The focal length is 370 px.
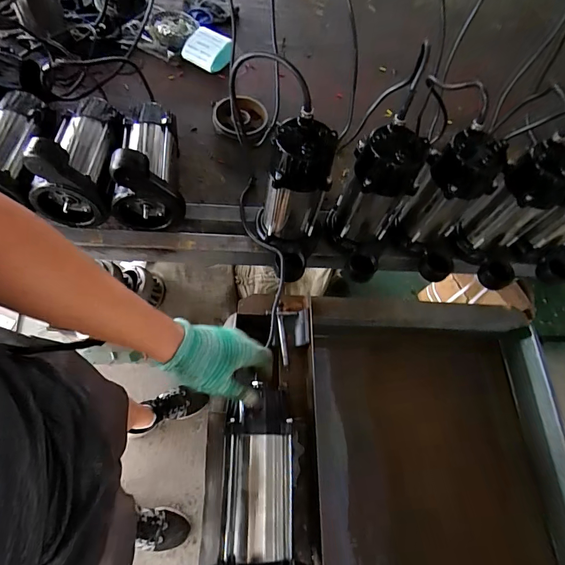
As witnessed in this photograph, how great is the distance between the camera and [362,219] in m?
0.649

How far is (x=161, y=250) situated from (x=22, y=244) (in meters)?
0.360

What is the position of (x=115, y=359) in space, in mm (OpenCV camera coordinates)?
(-593, 273, 1313)

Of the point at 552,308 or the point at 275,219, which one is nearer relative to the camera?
the point at 275,219

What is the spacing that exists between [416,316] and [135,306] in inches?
18.69

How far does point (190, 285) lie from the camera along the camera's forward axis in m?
1.405

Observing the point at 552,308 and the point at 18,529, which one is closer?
the point at 18,529

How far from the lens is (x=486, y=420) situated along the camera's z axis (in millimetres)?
711

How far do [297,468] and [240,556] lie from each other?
0.479ft

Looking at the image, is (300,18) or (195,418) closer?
(300,18)

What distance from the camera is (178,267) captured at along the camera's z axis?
1386 mm

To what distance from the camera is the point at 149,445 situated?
1.214 m

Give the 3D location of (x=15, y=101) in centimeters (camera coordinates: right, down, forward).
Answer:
(-48.8, -33.2, 67.8)

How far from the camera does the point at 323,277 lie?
4.522 ft

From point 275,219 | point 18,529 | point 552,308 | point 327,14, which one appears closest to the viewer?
point 18,529

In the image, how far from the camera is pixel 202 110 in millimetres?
844

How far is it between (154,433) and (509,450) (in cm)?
102.6

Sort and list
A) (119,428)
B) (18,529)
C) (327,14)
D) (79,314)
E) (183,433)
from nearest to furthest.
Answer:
(18,529) < (79,314) < (119,428) < (327,14) < (183,433)

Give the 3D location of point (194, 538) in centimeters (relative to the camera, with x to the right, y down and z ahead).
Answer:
(-26.5, 77.3, 111.9)

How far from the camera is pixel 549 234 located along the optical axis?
70.0cm

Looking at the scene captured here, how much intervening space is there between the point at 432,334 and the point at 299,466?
38.9 cm

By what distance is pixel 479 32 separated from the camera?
3.882 feet
